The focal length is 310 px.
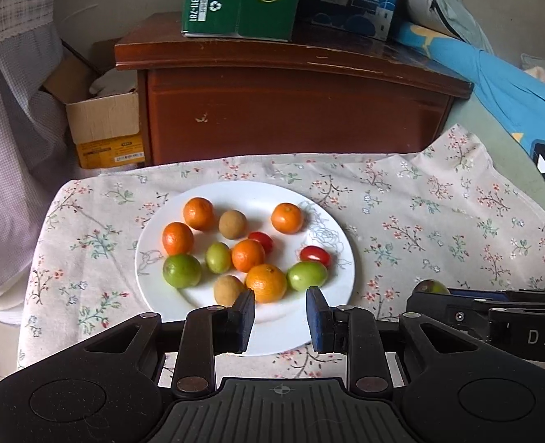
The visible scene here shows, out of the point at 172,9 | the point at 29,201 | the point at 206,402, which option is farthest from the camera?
the point at 172,9

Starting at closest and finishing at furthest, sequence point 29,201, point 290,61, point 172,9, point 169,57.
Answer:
point 169,57, point 290,61, point 29,201, point 172,9

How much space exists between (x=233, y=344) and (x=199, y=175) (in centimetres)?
29.7

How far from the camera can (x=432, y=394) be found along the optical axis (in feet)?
0.170

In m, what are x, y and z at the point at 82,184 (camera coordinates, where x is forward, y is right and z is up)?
(0.326, -0.236, 0.046)

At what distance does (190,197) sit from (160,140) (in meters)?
0.089

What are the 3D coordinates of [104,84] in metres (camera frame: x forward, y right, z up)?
(0.522, -0.352, 0.283)

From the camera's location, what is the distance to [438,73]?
35.1 cm

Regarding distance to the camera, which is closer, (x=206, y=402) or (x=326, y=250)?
(x=206, y=402)

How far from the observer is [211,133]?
0.363 m

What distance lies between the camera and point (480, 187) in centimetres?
37.9

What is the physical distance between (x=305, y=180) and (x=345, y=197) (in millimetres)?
56

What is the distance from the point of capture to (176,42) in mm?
260

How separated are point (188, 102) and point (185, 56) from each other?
61 mm

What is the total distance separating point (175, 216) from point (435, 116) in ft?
1.365

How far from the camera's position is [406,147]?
0.458 m

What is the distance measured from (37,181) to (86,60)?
1.189 ft

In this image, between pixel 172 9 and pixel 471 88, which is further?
pixel 172 9

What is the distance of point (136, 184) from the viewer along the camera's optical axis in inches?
13.74

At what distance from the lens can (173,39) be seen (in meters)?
0.264

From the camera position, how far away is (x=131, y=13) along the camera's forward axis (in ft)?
1.740

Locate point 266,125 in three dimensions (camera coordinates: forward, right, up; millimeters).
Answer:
(376, -8, 122)

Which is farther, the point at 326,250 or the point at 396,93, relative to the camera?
the point at 396,93
